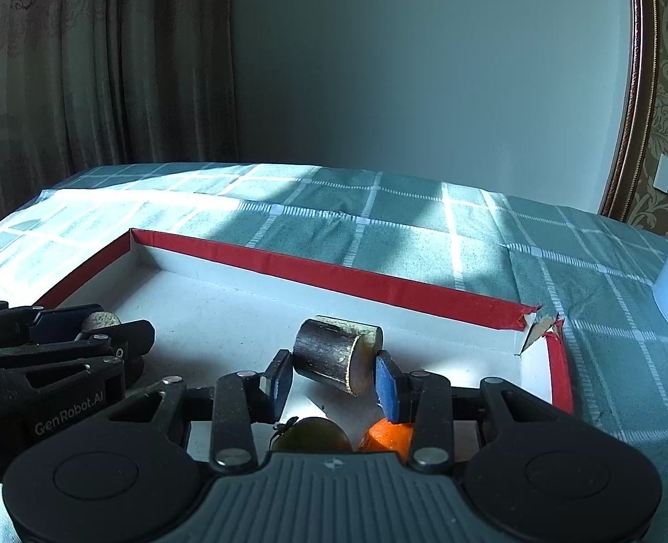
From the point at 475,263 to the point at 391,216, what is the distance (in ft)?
0.34

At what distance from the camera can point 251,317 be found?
0.21 m

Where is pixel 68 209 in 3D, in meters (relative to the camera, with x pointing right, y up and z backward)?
(-0.377, 0.089, -0.365)

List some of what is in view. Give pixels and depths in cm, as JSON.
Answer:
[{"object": "red-rimmed tray", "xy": [336, 270], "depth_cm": 20.7}]

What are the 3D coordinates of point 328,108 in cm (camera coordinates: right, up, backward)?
(-1.6, 50.5, -96.3)

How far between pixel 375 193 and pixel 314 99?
731mm

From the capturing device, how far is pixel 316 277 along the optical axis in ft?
0.70

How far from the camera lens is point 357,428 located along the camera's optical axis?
0.497 feet

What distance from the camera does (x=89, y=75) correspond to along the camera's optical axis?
0.57 m

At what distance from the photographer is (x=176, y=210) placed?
34.9 centimetres

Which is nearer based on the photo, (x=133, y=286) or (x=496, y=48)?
(x=133, y=286)

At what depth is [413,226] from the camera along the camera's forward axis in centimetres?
32.9

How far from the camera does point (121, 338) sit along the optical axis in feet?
0.45

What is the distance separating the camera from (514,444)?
5.4 cm

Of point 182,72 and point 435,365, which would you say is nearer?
point 435,365

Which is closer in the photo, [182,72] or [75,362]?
[75,362]

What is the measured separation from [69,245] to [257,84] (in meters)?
0.95

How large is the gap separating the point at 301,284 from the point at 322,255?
68 mm
